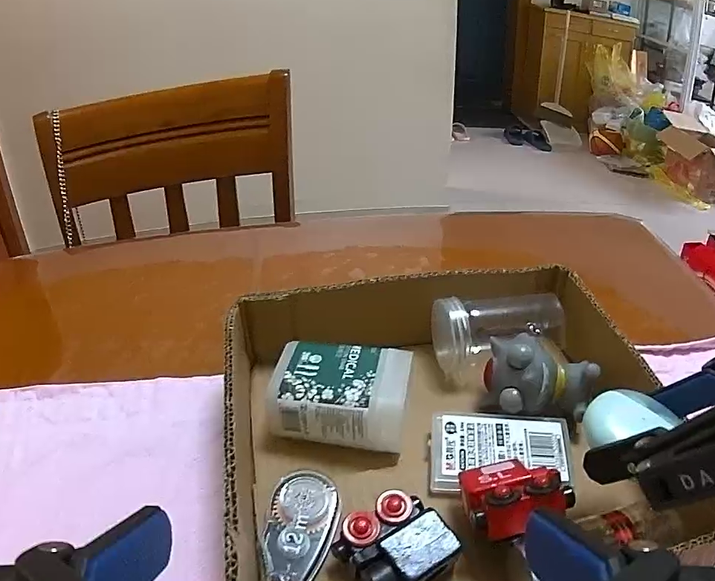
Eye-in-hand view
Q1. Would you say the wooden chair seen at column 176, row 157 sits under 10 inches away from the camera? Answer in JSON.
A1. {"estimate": false}

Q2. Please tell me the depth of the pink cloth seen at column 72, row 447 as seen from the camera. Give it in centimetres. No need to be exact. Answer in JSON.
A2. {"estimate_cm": 35}

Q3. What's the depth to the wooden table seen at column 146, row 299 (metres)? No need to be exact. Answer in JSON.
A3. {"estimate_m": 0.50}

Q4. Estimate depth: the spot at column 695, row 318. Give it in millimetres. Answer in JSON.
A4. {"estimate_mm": 477}

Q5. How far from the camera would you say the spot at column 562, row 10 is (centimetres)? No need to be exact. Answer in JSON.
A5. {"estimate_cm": 320}

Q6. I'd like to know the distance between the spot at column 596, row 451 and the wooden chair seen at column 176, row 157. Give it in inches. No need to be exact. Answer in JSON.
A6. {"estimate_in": 28}

